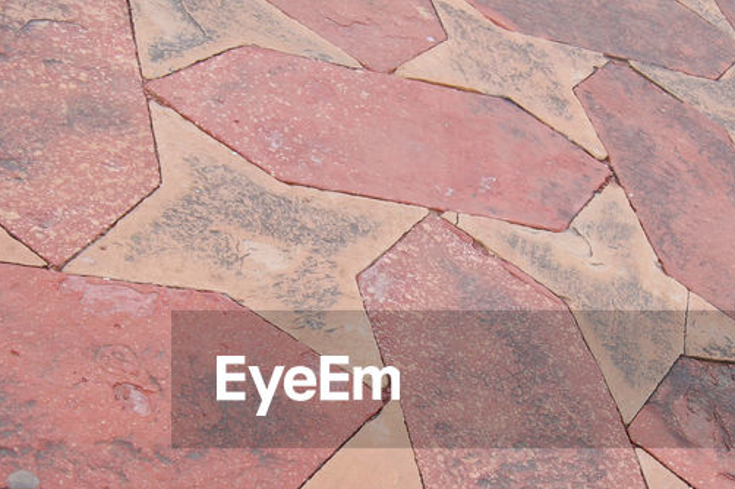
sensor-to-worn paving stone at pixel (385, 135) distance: 74cm
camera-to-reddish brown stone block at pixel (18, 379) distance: 54cm
